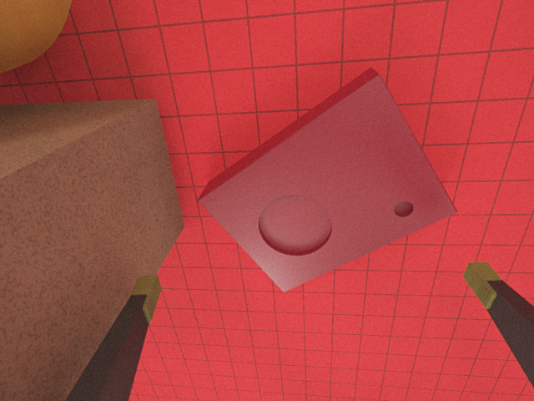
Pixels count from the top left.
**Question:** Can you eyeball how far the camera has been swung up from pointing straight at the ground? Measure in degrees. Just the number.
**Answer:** 30

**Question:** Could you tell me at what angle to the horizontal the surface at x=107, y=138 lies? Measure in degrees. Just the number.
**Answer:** 90

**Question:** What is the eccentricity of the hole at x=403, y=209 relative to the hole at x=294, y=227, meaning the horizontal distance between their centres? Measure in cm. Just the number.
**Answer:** 4.6

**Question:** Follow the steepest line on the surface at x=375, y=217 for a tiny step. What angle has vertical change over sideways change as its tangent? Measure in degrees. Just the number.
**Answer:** 0

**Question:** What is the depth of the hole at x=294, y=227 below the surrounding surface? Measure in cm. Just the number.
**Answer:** 0.3

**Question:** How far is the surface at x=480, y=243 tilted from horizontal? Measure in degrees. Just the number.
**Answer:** 0

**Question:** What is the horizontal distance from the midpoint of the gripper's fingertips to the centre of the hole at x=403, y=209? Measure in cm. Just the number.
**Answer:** 3.9

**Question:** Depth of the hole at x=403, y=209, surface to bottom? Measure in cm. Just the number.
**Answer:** 0.3

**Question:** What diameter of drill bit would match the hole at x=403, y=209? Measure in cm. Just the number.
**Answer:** 0.8

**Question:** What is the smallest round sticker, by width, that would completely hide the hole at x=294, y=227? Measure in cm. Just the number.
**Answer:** 3.3

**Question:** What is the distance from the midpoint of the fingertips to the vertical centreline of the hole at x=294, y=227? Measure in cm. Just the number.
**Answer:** 0.8

